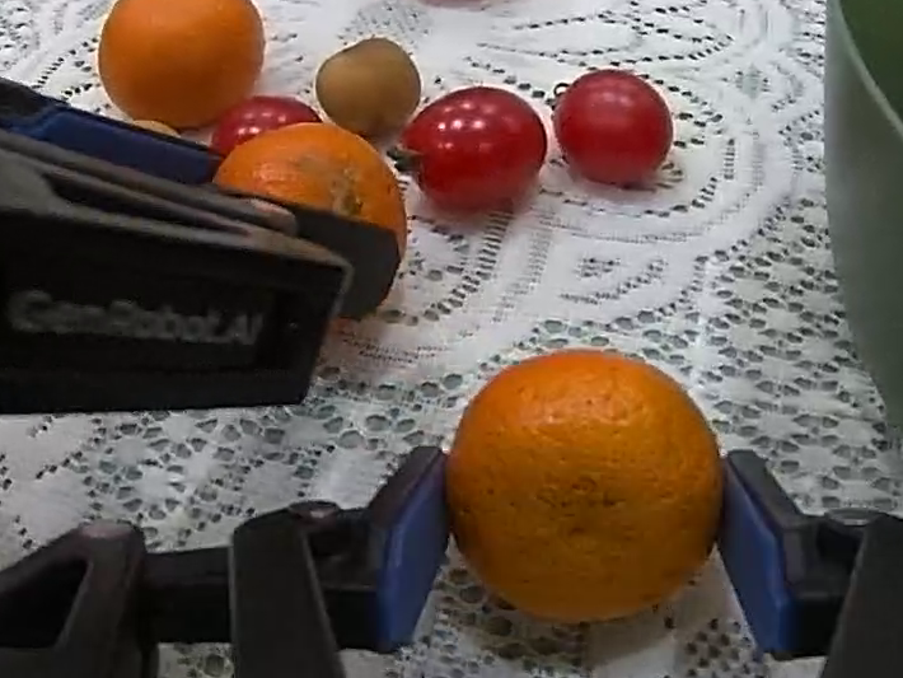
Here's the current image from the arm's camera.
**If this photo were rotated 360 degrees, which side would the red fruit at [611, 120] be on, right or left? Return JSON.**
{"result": "right"}

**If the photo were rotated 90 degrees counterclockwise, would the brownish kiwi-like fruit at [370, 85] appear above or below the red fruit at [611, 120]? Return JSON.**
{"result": "below"}

